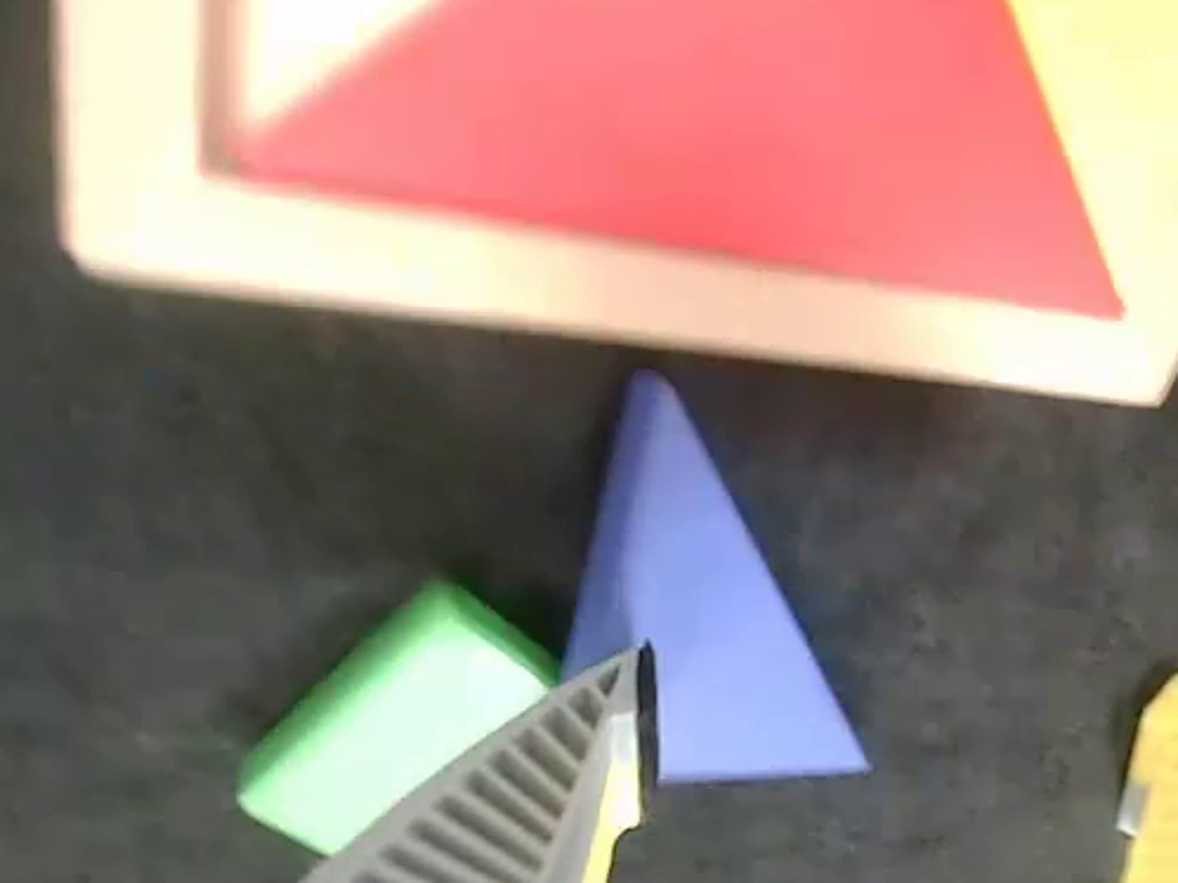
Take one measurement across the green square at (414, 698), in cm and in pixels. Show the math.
Real span ≈ 3.7 cm
Opposite edges: (267, 824), (506, 622)
Span in the image = √((506 − 267)² + (824 − 622)²) = 313 px
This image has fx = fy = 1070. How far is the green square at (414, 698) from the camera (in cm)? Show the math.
Distance = focal length × real span ÷ span in the image = 1070 × 3.7 ÷ 313 = 12.6 cm
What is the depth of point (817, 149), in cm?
11.0
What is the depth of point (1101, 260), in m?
0.124
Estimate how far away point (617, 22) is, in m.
0.100
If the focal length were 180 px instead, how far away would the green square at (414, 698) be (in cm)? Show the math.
Distance = focal length × real span ÷ span in the image = 180 × 3.7 ÷ 313 = 2.1 cm
